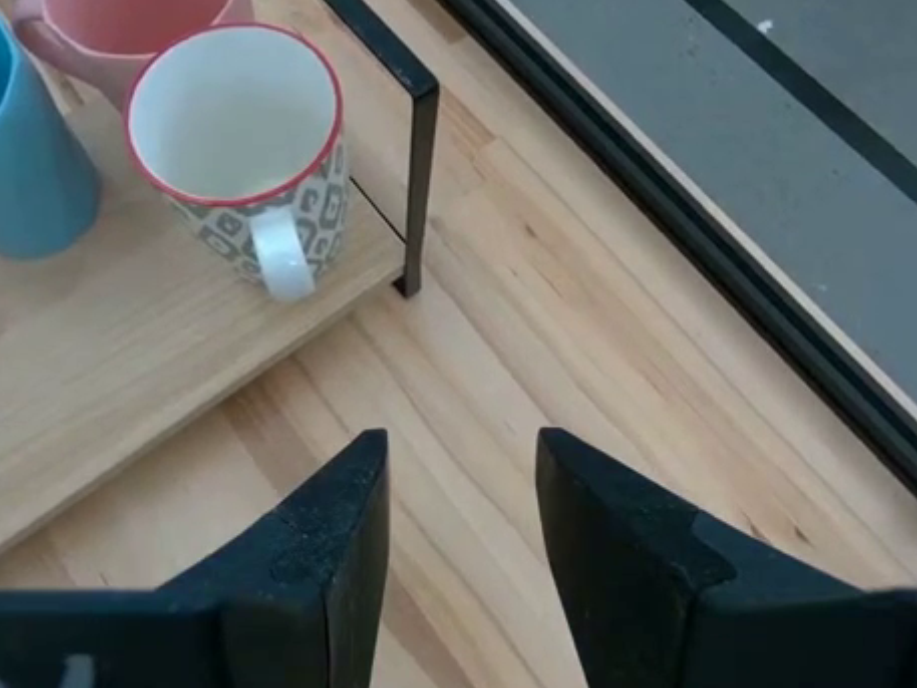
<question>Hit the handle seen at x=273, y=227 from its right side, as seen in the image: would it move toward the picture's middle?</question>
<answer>no</answer>
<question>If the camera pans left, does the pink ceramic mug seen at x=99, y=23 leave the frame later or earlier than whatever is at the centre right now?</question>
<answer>later</answer>
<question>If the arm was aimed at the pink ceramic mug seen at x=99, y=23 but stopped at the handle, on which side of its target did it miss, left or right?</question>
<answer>right</answer>
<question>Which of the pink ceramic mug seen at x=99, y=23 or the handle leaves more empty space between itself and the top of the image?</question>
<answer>the handle</answer>
